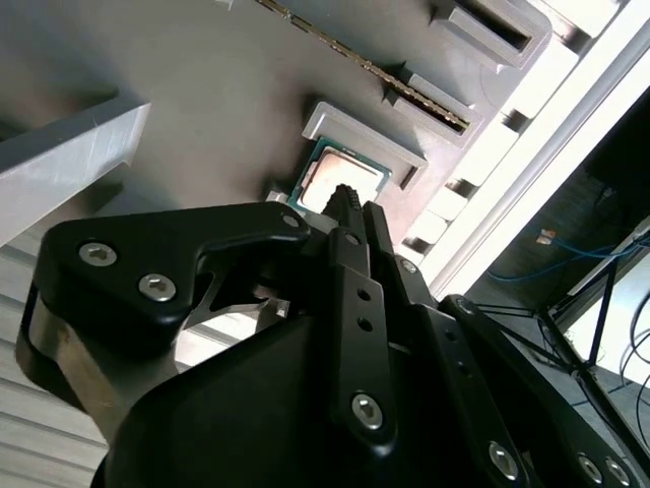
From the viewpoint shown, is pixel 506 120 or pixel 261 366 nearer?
pixel 261 366

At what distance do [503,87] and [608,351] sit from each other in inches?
54.37

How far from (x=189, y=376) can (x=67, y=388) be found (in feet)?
0.124

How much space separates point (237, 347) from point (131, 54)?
156mm

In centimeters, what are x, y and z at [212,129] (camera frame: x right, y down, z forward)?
(-5.3, -5.2, 19.0)

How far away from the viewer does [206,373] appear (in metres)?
0.068

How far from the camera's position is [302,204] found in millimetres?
194

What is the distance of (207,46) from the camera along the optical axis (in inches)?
6.78

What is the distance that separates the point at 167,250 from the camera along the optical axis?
3.31 inches

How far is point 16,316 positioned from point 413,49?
0.940 ft

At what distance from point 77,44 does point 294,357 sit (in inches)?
6.92

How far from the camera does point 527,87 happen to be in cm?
18.4

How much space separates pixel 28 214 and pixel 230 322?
147mm

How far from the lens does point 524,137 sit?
197 mm

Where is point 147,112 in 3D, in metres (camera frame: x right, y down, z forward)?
(-0.082, -0.060, 0.186)

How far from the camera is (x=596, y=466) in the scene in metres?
0.078

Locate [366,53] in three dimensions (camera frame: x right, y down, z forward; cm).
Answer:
(1.8, -8.1, 17.3)

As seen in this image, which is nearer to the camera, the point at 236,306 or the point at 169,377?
the point at 169,377

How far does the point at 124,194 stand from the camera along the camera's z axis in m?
0.202

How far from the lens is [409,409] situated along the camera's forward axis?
0.078 metres

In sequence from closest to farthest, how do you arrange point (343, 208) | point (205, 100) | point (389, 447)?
point (389, 447) → point (343, 208) → point (205, 100)

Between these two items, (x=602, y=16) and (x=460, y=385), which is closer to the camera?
(x=460, y=385)

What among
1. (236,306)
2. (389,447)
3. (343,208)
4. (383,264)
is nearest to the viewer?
(389,447)
